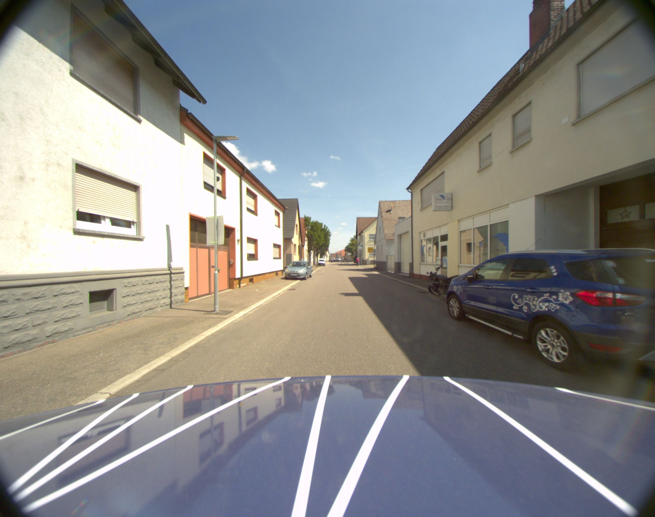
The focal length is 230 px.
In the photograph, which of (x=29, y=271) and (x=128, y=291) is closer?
(x=29, y=271)

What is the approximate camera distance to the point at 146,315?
6190mm

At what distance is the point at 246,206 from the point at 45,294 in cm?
991

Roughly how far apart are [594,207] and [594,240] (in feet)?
3.20

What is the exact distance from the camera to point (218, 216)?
393 inches

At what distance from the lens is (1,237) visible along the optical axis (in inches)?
142

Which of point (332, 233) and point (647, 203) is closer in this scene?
point (647, 203)

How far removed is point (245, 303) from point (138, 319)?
340cm

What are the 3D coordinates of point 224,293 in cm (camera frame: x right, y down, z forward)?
(-509, 157, 1122)

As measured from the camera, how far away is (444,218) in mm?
12641

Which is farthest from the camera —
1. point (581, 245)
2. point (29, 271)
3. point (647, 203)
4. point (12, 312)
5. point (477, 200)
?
point (477, 200)

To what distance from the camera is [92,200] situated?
5038mm

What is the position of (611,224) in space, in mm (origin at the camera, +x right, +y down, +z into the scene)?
(8090, -1039, 6580)

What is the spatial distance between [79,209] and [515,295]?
847 centimetres

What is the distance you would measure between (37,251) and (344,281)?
550 inches

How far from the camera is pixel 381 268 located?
31.0 meters

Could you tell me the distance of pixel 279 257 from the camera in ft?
68.1

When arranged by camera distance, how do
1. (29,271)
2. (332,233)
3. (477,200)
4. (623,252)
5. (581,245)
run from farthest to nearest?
1. (332,233)
2. (477,200)
3. (581,245)
4. (623,252)
5. (29,271)

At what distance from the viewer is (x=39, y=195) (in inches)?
159

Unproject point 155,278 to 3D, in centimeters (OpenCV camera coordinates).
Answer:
(-486, 49, 647)

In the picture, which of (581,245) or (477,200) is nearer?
(581,245)

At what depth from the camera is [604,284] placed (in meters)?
2.71

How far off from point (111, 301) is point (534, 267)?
8.41 meters
